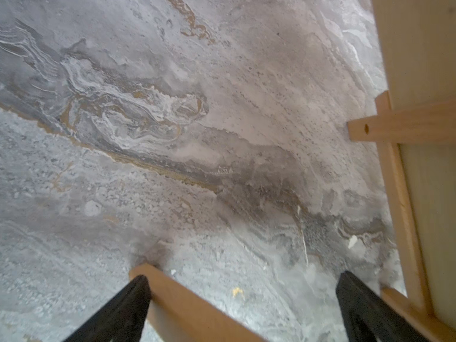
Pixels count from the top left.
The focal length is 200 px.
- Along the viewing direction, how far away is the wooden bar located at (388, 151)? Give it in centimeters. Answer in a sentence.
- The distance from the camera to the wooden bar located at (388, 151) is 13.9 cm.
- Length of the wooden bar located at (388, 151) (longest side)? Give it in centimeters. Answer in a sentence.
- Measured along its longest side, the wooden bar located at (388, 151) is about 11.7 cm.
